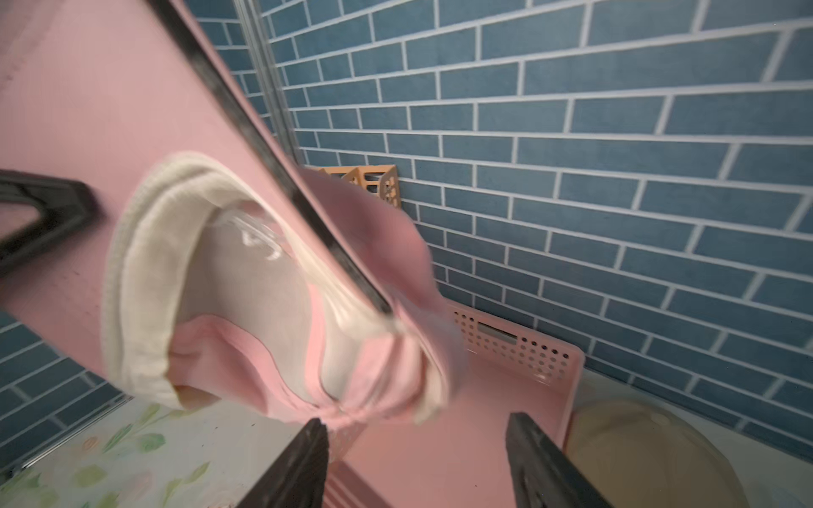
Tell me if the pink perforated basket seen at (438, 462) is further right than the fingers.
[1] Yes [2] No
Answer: 1
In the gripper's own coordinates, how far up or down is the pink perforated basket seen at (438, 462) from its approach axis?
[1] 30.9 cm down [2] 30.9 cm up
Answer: 1
